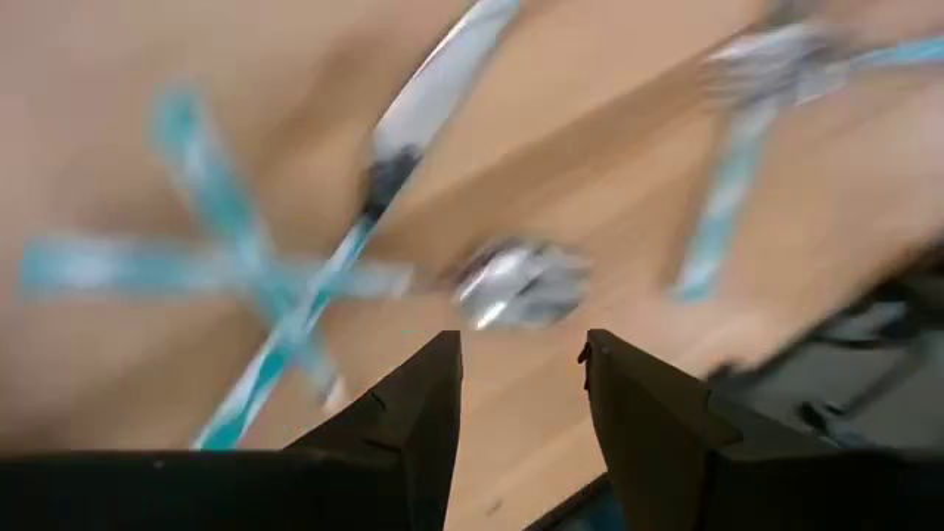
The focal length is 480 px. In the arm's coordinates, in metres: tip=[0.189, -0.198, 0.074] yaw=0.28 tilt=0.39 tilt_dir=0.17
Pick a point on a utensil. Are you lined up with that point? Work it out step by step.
Utensil: at (428, 101)
Spot straight below the gripper: (423, 247)
Offset right in the picture ≈ 0.004 m
Offset up in the picture ≈ 0.051 m
Picture right, in the arm's axes = (cos(yaw), sin(yaw)) = (cos(0.28), sin(0.28)) = (0.961, 0.276)
Picture up, in the arm's axes = (-sin(yaw), cos(yaw)) = (-0.276, 0.961)
Move = offset right * picture right + offset up * picture up = 0.004 * (0.961, 0.276) + 0.051 * (-0.276, 0.961) = (-0.010, 0.050) m
Goal = tip + move = (0.189, -0.198) + (-0.010, 0.050) = (0.179, -0.148) m
Distance to move = sqrt((-0.010)^2 + 0.050^2) = 0.051 m
Lined up (within 0.02 m)? 0.051 >= 0.02, so no
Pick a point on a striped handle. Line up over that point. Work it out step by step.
Striped handle: at (752, 120)
Spot straight below the gripper: (423, 247)
Offset right in the picture ≈ 0.158 m
Offset up in the picture ≈ 0.040 m
Picture right, in the arm's axes = (cos(yaw), sin(yaw)) = (cos(0.28), sin(0.28)) = (0.961, 0.276)
Picture up, in the arm's axes = (-sin(yaw), cos(yaw)) = (-0.276, 0.961)
Move = offset right * picture right + offset up * picture up = 0.158 * (0.961, 0.276) + 0.040 * (-0.276, 0.961) = (0.141, 0.082) m
Goal = tip + move = (0.189, -0.198) + (0.141, 0.082) = (0.330, -0.116) m
Distance to move = sqrt(0.141^2 + 0.082^2) = 0.163 m
Lined up before moving (within 0.02 m)? 0.163 >= 0.02, so no
